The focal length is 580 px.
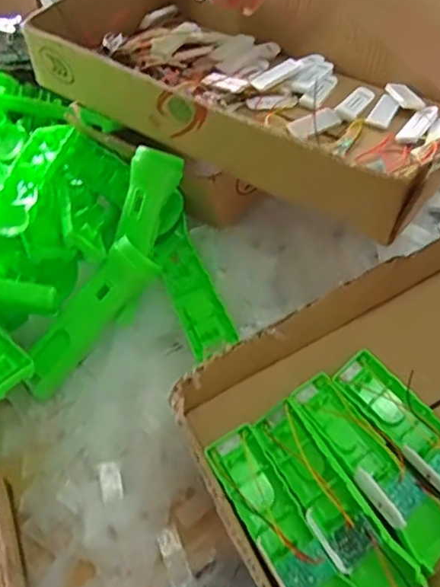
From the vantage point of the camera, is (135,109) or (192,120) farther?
(135,109)

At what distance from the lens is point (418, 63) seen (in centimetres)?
38.9

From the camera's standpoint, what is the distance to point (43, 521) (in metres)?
0.479

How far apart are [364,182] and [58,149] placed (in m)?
0.338

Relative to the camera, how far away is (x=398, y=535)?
430 mm

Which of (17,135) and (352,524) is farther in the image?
(17,135)

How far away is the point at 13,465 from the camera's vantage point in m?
0.517

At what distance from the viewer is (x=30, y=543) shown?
47.3 centimetres

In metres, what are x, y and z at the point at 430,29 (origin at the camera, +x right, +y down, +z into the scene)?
(0.140, -0.176, 0.366)

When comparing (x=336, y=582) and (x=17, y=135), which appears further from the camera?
(x=17, y=135)

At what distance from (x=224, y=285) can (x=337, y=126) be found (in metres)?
0.185

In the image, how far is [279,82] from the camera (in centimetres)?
57.3

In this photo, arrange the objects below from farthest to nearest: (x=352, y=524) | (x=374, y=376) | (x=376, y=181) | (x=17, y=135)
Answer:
(x=17, y=135)
(x=374, y=376)
(x=352, y=524)
(x=376, y=181)

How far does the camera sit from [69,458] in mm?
505

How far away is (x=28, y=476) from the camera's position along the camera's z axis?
0.508m

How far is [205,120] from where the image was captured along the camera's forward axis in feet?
1.466

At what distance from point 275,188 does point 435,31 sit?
0.529ft

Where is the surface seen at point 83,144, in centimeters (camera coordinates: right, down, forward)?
(-14.3, -15.8, 60.7)

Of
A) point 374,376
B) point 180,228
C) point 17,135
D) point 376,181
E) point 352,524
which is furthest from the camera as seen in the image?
point 17,135

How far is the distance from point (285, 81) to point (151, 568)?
1.503 feet

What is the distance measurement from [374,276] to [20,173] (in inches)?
13.14

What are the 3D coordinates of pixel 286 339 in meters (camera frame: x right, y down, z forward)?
(0.055, 0.037, 0.470)

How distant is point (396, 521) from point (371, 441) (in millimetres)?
63
